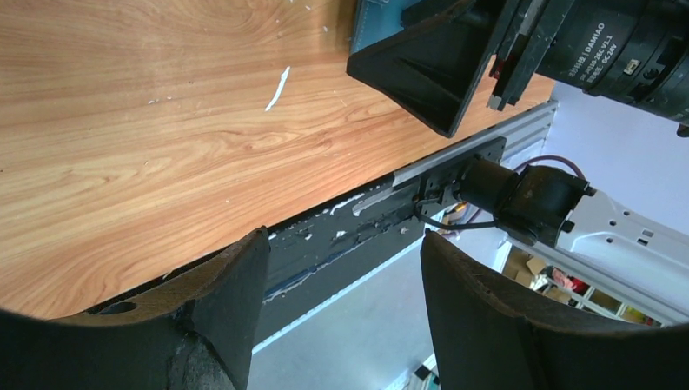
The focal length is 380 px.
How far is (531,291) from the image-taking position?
0.294ft

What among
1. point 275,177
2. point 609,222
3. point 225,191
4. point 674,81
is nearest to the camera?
point 674,81

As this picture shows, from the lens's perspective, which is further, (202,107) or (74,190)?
(202,107)

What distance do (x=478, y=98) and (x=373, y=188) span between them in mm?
192

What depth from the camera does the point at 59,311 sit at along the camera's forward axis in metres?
0.219

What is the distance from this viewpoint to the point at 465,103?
20.2cm

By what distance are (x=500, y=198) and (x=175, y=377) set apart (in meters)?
0.450

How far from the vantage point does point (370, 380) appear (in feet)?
2.009

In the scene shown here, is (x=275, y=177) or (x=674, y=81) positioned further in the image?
(x=275, y=177)

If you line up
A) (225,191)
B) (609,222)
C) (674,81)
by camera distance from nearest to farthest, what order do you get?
(674,81), (225,191), (609,222)

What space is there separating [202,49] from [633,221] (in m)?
0.424

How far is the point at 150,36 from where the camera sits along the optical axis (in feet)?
0.627

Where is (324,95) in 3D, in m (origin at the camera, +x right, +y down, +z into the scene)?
(-0.015, -0.076, 0.288)

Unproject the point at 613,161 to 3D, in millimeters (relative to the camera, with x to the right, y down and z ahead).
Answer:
(469, -59, 641)

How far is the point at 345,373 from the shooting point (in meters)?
0.533

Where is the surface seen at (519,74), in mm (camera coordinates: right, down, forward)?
(95, -66, 201)

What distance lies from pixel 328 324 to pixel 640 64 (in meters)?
0.372

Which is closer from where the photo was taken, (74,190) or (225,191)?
(74,190)

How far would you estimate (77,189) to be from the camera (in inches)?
7.81

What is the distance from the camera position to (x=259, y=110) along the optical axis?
0.254 metres

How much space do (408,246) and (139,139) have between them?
1.179ft

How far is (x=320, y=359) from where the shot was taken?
46.0 cm

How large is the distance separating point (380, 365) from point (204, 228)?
45.8cm
